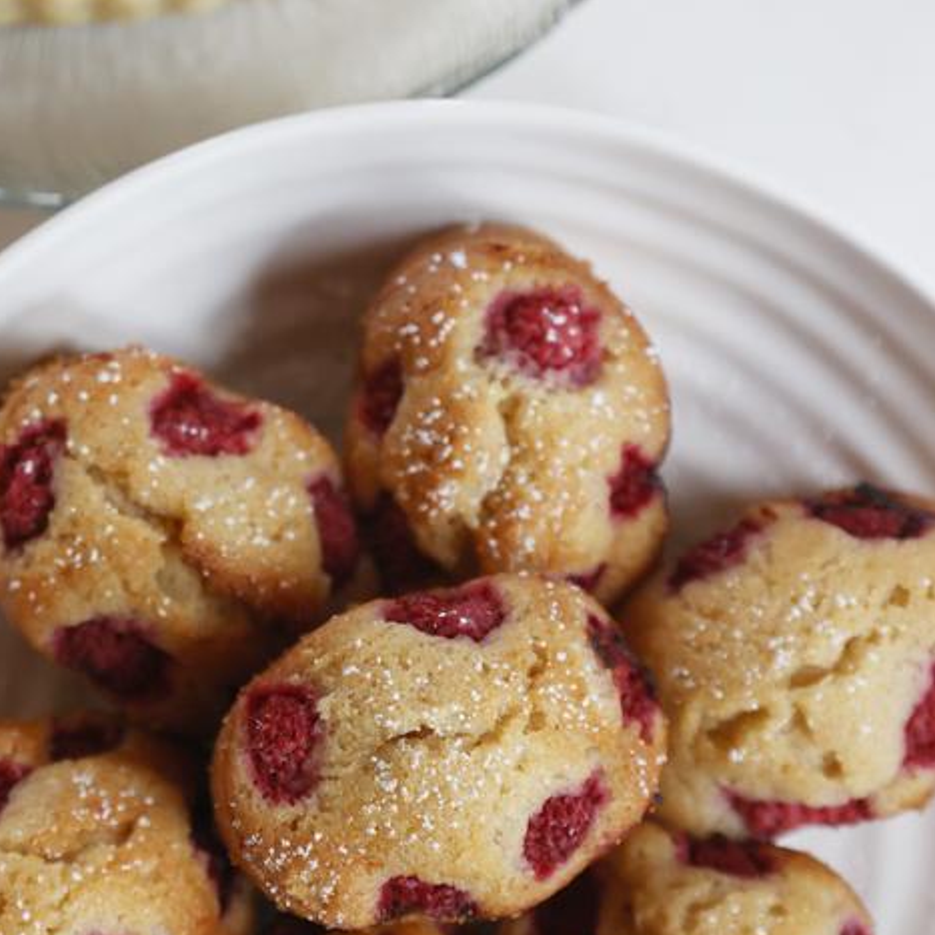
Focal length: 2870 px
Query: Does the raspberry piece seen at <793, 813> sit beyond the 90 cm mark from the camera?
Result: no
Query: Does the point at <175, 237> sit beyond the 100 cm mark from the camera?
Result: no
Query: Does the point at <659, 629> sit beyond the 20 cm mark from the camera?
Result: yes
